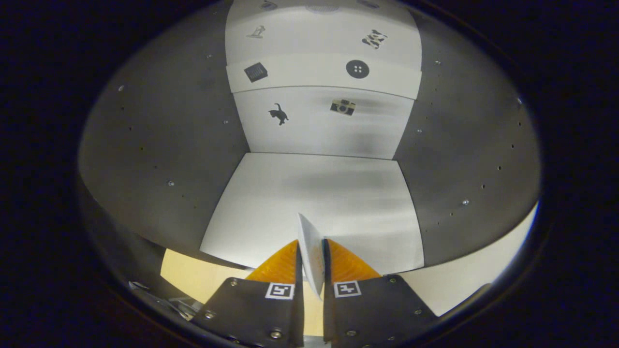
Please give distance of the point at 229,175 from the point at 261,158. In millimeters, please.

Around 84 millimeters.

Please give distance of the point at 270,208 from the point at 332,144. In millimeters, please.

Around 202 millimeters.

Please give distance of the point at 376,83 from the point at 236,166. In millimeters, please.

Around 329 millimeters.

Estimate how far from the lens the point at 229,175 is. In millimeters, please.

Around 276 millimeters.

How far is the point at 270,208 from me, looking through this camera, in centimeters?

Around 23.7 centimeters.

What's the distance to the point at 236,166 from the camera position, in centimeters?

Around 30.1 centimeters.

